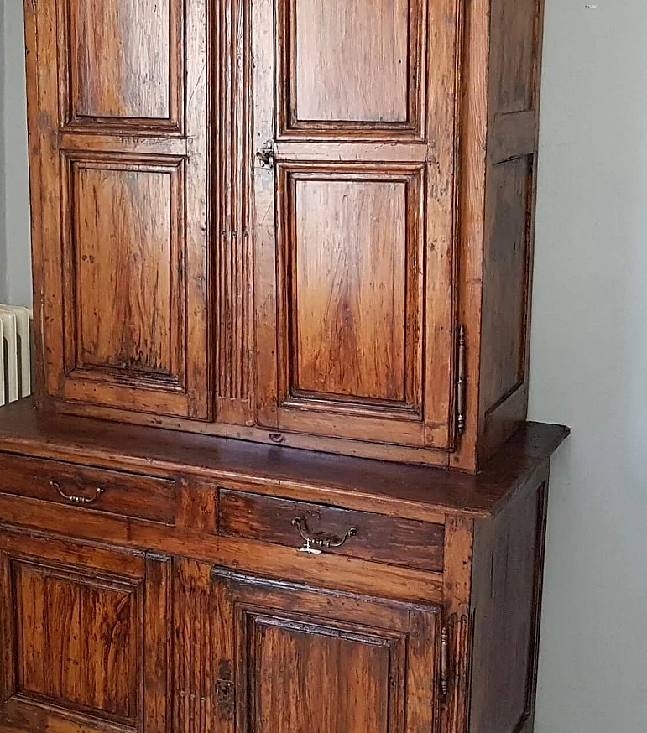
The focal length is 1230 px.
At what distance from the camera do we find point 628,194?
8.06ft

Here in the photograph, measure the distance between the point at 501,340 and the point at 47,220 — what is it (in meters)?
0.97

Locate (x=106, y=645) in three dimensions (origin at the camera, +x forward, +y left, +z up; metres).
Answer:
(2.50, 0.44, -0.56)

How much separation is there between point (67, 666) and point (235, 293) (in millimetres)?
853

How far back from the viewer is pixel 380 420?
7.64 ft

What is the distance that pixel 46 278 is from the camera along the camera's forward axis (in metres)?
2.58

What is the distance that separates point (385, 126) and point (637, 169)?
1.83 ft

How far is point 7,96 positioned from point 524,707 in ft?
6.16

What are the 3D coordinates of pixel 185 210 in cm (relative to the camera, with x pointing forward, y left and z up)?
(242, 27, 31)

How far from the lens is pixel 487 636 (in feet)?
7.60

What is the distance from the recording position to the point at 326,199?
2302 millimetres

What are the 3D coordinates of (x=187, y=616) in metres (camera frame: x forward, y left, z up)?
(2.40, 0.26, -0.49)

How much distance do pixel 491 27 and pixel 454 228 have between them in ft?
1.17

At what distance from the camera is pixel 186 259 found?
2.43 meters

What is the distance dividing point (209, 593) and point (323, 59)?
1.03 metres

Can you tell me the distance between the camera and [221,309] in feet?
7.98

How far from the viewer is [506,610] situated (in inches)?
96.3

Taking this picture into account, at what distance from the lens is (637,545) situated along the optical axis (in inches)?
102
